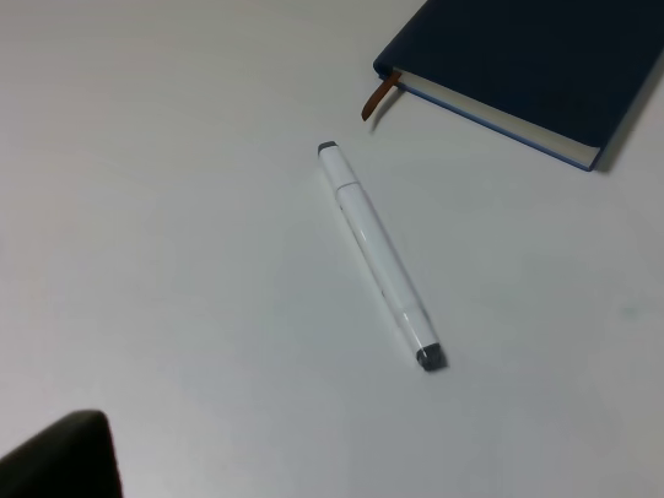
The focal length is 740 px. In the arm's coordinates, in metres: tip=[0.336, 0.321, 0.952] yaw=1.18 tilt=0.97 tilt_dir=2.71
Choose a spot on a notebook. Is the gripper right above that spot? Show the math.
Notebook: at (545, 48)
Spot straight below the gripper: below the picture
Error right in the picture ≈ 0.108 m
Error up in the picture ≈ 0.342 m
Picture right, in the arm's axes = (cos(yaw), sin(yaw)) = (cos(1.18), sin(1.18)) = (0.381, 0.925)
Picture up, in the arm's axes = (-sin(yaw), cos(yaw)) = (-0.925, 0.381)
Move = error right · picture right + error up · picture up = 0.108 · (0.381, 0.925) + 0.342 · (-0.925, 0.381) = (-0.275, 0.230) m
Goal = tip + move = (0.336, 0.321) + (-0.275, 0.230) = (0.061, 0.551) m
Distance to move = √((-0.275)² + 0.230²) = 0.359 m
Lined up (within 0.02 m)? 0.359 ≥ 0.02, so no
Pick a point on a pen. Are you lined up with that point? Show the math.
Pen: at (377, 254)
Spot straight below the gripper: below the picture
Error right in the picture ≈ 0.000 m
Error up in the picture ≈ 0.191 m
Picture right, in the arm's axes = (cos(yaw), sin(yaw)) = (cos(1.18), sin(1.18)) = (0.381, 0.925)
Picture up, in the arm's axes = (-sin(yaw), cos(yaw)) = (-0.925, 0.381)
Move = error right · picture right + error up · picture up = 0.000 · (0.381, 0.925) + 0.191 · (-0.925, 0.381) = (-0.177, 0.073) m
Goal = tip + move = (0.336, 0.321) + (-0.177, 0.073) = (0.159, 0.394) m
Distance to move = √((-0.177)² + 0.073²) = 0.191 m
Lined up (within 0.02 m)? 0.191 ≥ 0.02, so no
